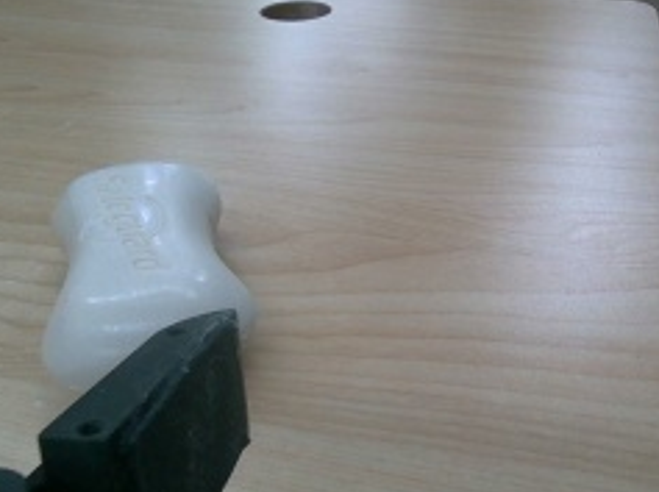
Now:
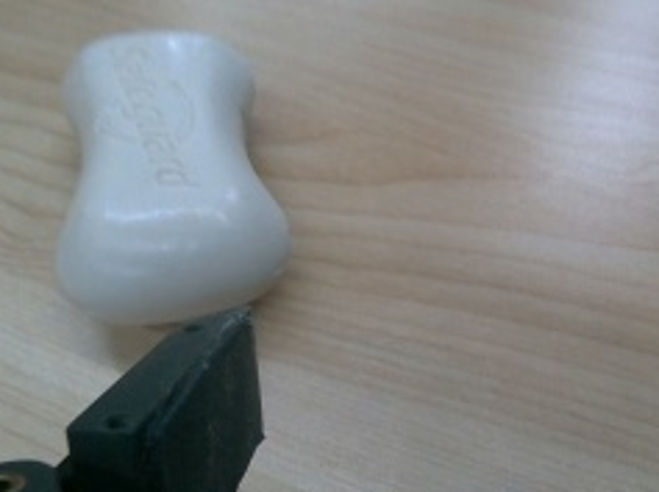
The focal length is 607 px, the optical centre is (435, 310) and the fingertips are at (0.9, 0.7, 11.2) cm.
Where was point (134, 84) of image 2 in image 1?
[114, 201]
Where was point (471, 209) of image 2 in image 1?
[420, 278]
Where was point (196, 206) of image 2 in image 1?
[168, 285]
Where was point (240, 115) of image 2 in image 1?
[208, 219]
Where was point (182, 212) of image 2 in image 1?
[155, 290]
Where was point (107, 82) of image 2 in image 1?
[90, 201]
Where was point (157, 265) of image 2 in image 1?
[133, 339]
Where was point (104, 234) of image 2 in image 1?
[86, 316]
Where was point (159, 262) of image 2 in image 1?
[135, 336]
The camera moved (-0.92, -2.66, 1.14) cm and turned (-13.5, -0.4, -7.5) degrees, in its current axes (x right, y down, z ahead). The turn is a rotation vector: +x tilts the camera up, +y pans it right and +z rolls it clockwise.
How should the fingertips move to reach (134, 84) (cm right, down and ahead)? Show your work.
Same point in image 1: (114, 201)
Lens distortion: small
Corrected for the turn = (114, 201) rotated by (13.5, 0.4, 7.5) degrees = (121, -1)
Parallax in y = -1 - 84 = -85 px
Pixels from centre = -1 - 310 = -311 px
Depth = (focal length * move down - pixels from centre * move ahead) / parallax = (607 * (-2.66) - (-311) * 1.14) / (-85) = (-1614.62 - (-354.54)) / (-85) = -1260.08 / (-85) = 14.8 cm
Right of the camera = (x - centre x) * depth / focal length = (134 - 435) * 14.8 / 607 = -7.3 cm
Down from the camera = (y - centre y) * depth / focal length = (84 - 310) * 14.8 / 607 = -5.5 cm
Offset = (right, down, depth) - fingertips = (-7.3, -5.5, 14.8) - (0.9, 0.7, 11.2) = (-8.2, -6.2, 3.6) cm
Would closing now pinch that exact spot? no
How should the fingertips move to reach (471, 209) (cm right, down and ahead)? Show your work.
Same point in image 1: (420, 278)
Lens distortion: small
Corrected for the turn = (420, 278) rotated by (13.5, 0.4, 7.5) degrees = (438, 129)
Parallax in y = 129 - 209 = -80 px
Pixels from centre = 129 - 310 = -181 px
Depth = (focal length * move down - pixels from centre * move ahead) / parallax = (607 * (-2.66) - (-181) * 1.14) / (-80) = (-1614.62 - (-206.34)) / (-80) = -1408.28 / (-80) = 17.6 cm
Right of the camera = (x - centre x) * depth / focal length = (471 - 435) * 17.6 / 607 = 1.0 cm
Down from the camera = (y - centre y) * depth / focal length = (209 - 310) * 17.6 / 607 = -2.9 cm
Offset = (right, down, depth) - fingertips = (1.0, -2.9, 17.6) - (0.9, 0.7, 11.2) = (0.1, -3.6, 6.4) cm
Would closing now pinch that exact spot? no
